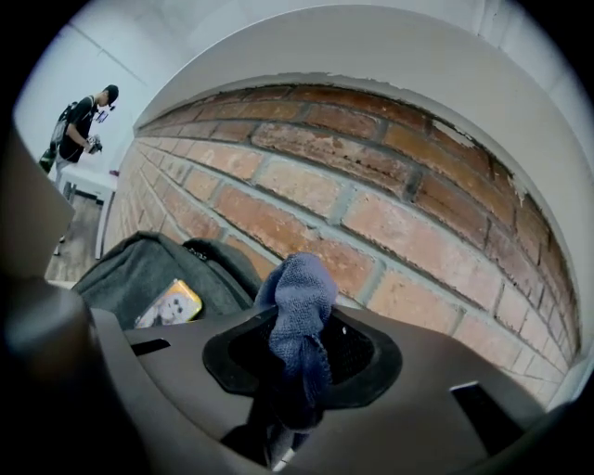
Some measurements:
Compute the depth of the blue cloth at pixel <300, 305> in camera coordinates. Roughly is fine.
8 centimeters, roughly.
Between point <266, 306> and point <379, 299>, which is nearer the lens?
Going with point <266, 306>.
What's the camera depth reading for point <303, 139>? Roughly is fine.
Depth: 17 centimeters.
What distance separates point <192, 320> from the camera? Roughly is fine.
Somewhere near 8 centimeters.
